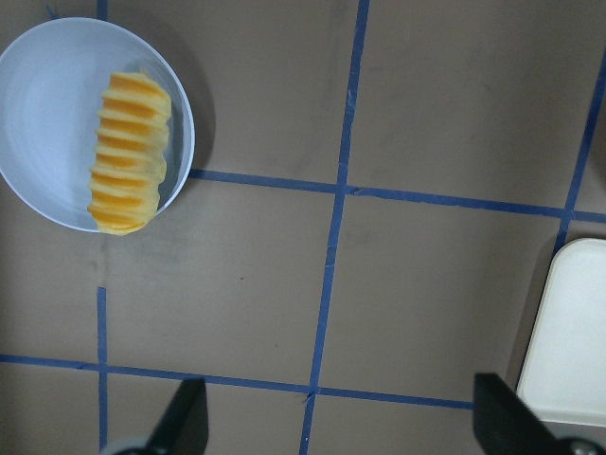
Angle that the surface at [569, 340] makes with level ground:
1 degree
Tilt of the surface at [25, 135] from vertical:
66 degrees
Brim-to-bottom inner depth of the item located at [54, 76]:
26mm
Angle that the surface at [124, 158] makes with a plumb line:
81 degrees
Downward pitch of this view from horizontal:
74 degrees
